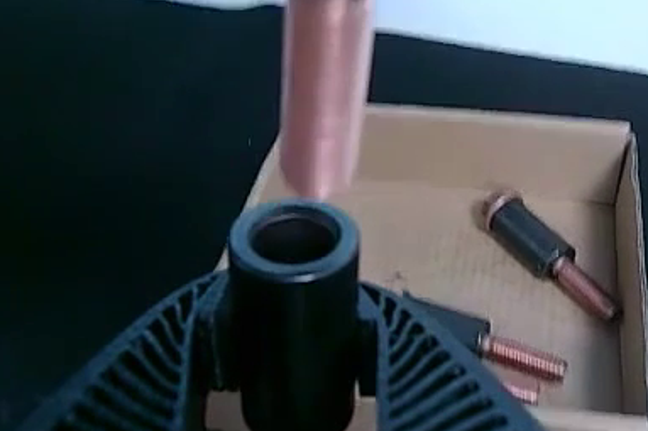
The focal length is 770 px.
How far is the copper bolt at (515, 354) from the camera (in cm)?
26.8
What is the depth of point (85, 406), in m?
0.095
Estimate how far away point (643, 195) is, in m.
0.355
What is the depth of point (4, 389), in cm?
30.5
